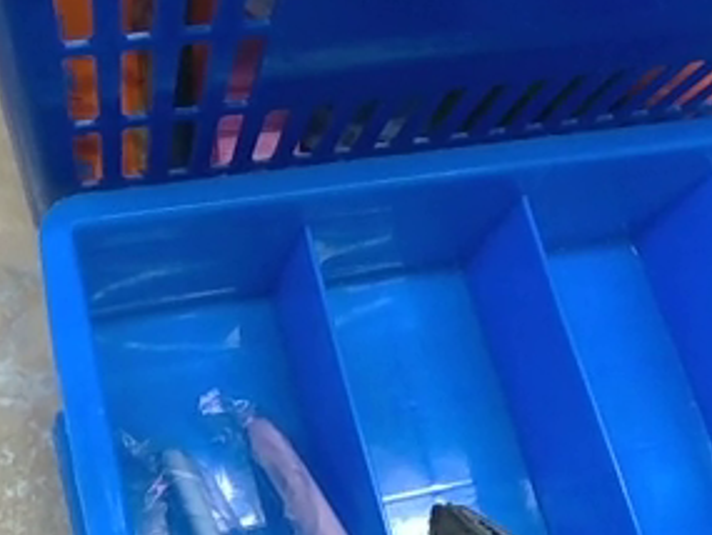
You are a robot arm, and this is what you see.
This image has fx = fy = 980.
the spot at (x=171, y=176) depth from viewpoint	0.335 metres
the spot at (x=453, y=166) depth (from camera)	0.334 metres
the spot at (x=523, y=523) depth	0.375 metres
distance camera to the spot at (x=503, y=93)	0.352 metres
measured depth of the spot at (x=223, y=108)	0.305 metres
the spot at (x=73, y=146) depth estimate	0.298 metres
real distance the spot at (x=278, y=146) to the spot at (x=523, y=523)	0.169 metres
